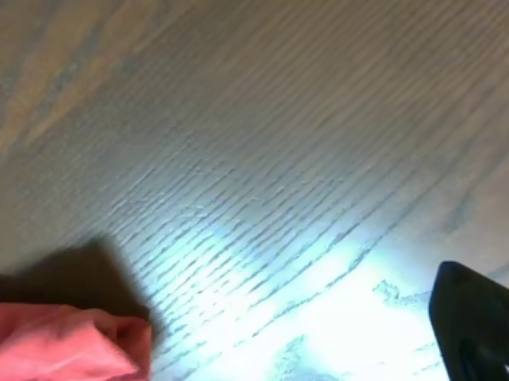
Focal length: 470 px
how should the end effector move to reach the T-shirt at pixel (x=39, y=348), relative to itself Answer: left by 8.7 cm, then down by 14.8 cm, then forward by 11.5 cm
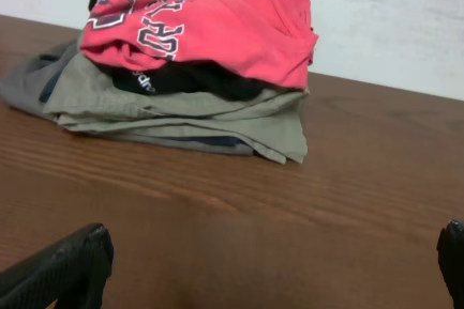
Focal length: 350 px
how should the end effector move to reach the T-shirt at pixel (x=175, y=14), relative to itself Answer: left by 10.7 cm, then up by 0.9 cm, then forward by 30.4 cm
